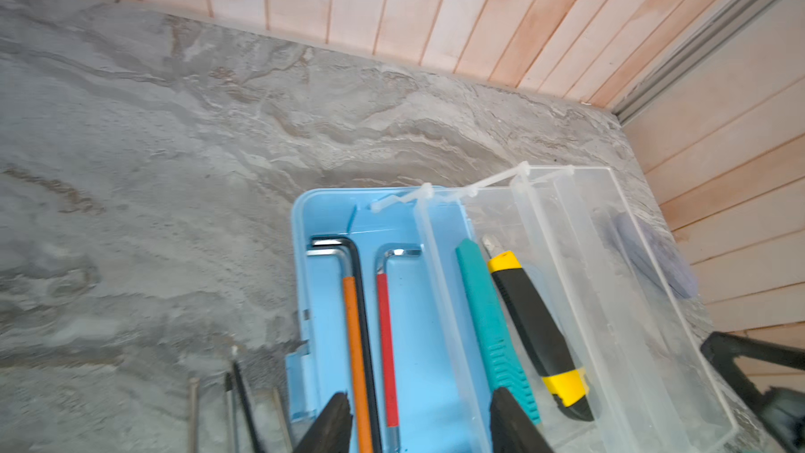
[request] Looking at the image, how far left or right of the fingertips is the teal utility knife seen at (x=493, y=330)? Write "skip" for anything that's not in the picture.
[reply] From here, 0.060 m right.
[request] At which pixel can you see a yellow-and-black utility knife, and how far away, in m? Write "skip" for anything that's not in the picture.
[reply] (x=534, y=330), 0.250 m
